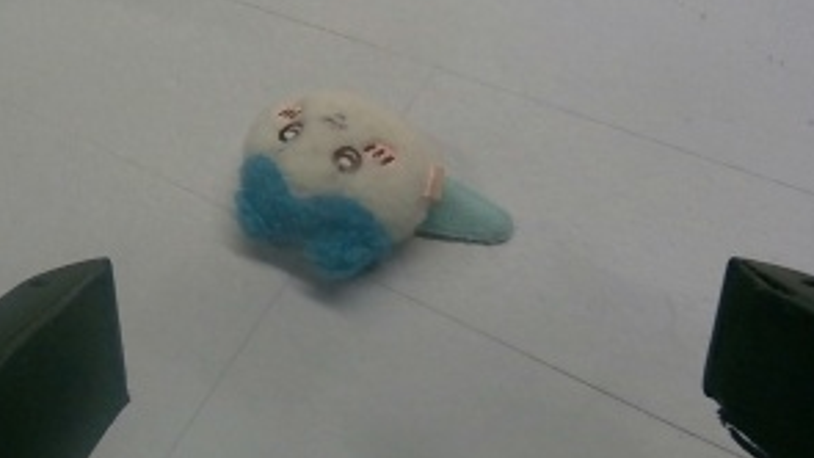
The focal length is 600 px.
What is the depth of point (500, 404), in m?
0.168
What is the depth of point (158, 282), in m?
0.198
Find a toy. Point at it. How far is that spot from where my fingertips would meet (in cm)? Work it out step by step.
Where the fingertips would meet: at (405, 277), depth ≈ 11.2 cm
Toy: at (354, 186), depth ≈ 17.3 cm
Ahead = object depth - fingertip depth = 17.3 - 11.2 = 6.1 cm
Right of the fingertips ≈ -1.0 cm
Down from the fingertips ≈ -2.3 cm
Total distance = √(ahead² + right² + down²) = √(6.1² + (-1.0)² + (-2.3)²) = 6.6 cm
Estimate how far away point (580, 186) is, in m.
0.202
